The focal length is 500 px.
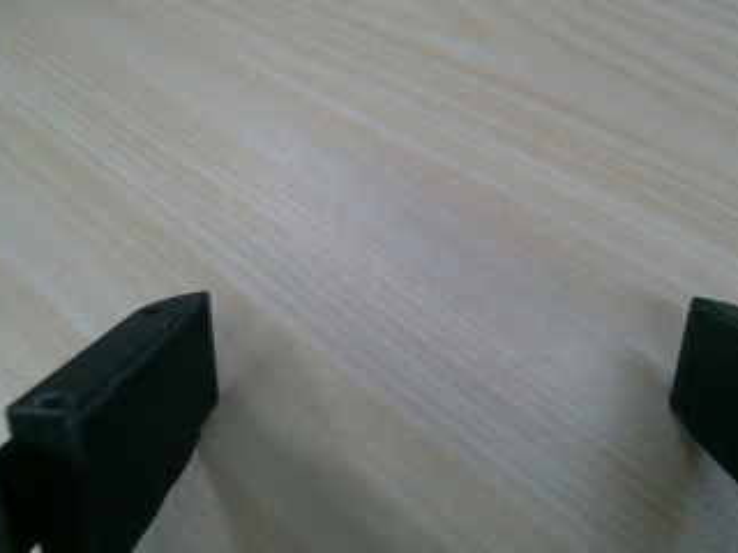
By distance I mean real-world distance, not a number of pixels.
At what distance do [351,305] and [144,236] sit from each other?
0.173 ft

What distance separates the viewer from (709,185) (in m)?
0.12

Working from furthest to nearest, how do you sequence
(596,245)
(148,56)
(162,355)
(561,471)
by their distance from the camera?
(148,56)
(596,245)
(561,471)
(162,355)

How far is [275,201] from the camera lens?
12.3 cm

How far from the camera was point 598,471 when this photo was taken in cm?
9.2

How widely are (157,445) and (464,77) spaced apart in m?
0.12

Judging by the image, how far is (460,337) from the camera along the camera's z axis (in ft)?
0.34

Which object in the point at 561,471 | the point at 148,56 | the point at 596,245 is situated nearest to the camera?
the point at 561,471

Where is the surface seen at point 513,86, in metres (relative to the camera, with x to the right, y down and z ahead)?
(0.040, -0.053, 0.137)

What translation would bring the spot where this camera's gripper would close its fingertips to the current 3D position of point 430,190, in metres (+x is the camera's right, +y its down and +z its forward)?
(0.001, -0.030, 0.011)

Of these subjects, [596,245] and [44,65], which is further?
[44,65]

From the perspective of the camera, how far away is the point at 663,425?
95 millimetres

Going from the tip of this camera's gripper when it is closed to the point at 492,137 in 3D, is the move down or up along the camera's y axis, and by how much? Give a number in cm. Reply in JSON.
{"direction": "up", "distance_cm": 4.5}

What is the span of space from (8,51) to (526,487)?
18.2cm

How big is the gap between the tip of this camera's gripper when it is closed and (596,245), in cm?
4.1

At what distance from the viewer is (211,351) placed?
3.33 inches

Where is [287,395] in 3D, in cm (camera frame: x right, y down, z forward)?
(-1.6, 2.4, 10.2)

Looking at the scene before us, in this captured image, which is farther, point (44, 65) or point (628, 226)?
point (44, 65)

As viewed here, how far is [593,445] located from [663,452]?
0.043ft

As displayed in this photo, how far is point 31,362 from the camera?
4.24 inches

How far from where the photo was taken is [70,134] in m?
0.14

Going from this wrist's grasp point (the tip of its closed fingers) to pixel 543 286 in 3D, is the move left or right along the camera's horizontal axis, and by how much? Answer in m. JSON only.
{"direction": "right", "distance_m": 0.024}

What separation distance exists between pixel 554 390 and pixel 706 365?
0.095 feet

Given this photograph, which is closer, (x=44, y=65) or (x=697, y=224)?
(x=697, y=224)

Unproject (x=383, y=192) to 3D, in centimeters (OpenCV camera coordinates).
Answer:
(0.4, -2.1, 12.3)

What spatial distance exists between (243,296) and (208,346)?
33mm

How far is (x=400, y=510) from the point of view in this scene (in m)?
0.09
